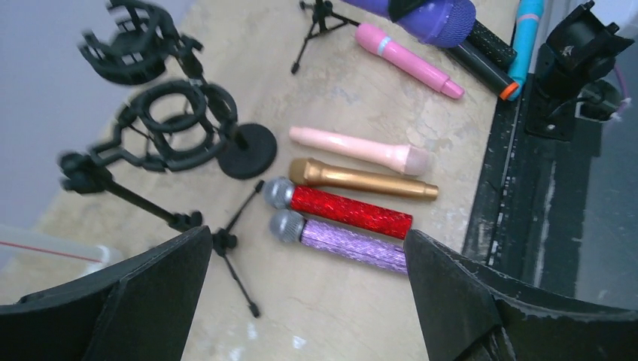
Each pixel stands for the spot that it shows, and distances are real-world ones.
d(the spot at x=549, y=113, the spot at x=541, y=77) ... 65 mm.
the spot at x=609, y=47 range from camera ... 424 mm.
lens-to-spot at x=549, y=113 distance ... 533 mm.
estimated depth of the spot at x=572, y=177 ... 495 mm.
